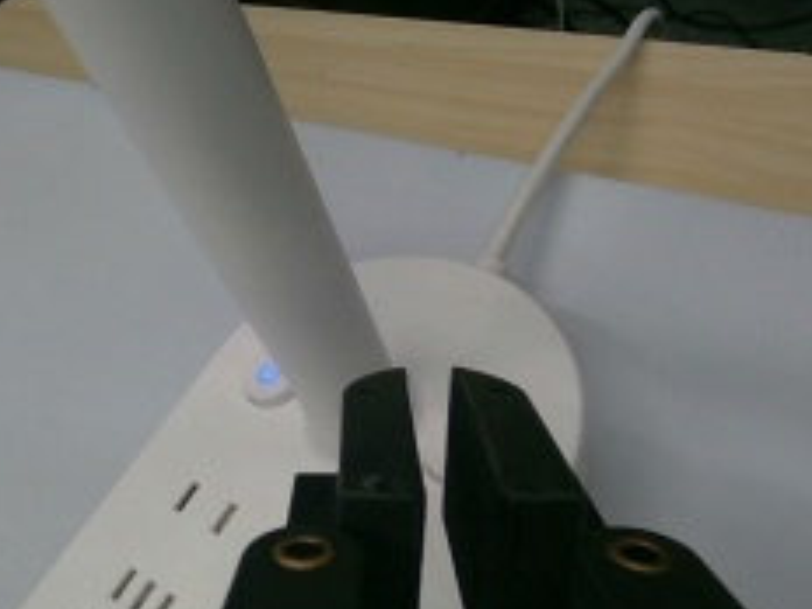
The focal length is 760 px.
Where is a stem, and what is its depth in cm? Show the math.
Location: (211, 166)
Edge pixels: (172, 201), (291, 127)
Size in pixels = √((291 − 172)² + (201 − 127)²) = 140 px
True size ≈ 2.1 cm
Distance = focal length × true size / size in pixels = 760 × 2.1 / 140 = 11.4 cm
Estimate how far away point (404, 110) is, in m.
0.318
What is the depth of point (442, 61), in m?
0.328
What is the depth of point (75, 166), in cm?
32.9
